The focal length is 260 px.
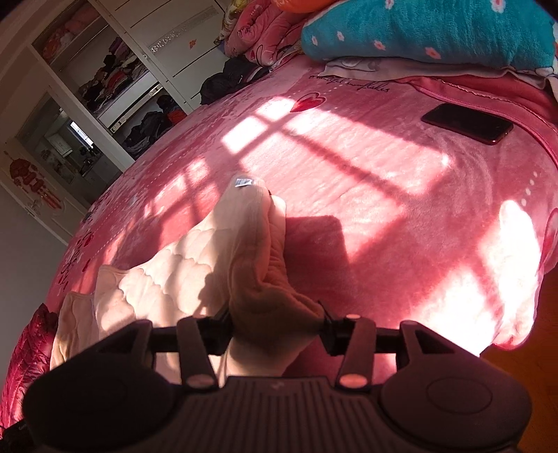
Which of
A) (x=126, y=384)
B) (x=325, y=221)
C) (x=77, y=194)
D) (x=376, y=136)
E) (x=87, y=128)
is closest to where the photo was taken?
(x=126, y=384)

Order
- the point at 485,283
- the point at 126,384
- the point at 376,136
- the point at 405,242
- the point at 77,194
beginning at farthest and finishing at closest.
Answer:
the point at 77,194
the point at 376,136
the point at 405,242
the point at 485,283
the point at 126,384

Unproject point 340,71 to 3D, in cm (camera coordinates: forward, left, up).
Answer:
(51.9, -14.9, 41.7)

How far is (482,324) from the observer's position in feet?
0.42

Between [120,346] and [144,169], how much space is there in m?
1.15

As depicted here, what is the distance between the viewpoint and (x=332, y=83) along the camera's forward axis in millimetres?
527

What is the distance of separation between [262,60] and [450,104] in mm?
910

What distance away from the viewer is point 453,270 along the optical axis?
0.16m

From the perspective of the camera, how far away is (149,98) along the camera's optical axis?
203.2 centimetres

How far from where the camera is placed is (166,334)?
85 mm

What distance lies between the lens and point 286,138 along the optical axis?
44.7 centimetres

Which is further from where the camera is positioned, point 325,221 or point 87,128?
point 87,128

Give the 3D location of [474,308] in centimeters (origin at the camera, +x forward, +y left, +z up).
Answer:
(13.9, -13.6, -4.5)

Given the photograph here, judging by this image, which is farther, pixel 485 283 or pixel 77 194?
pixel 77 194

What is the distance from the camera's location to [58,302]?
656mm

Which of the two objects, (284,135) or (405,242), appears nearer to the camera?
(405,242)

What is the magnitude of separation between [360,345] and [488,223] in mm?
183

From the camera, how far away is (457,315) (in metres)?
0.14

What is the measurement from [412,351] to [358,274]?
5.61 inches

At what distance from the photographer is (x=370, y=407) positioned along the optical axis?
0.05 meters

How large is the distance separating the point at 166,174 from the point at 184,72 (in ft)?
6.39

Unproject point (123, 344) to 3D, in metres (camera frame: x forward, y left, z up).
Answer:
(0.073, 0.053, -0.034)

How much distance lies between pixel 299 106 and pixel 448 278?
0.48 m
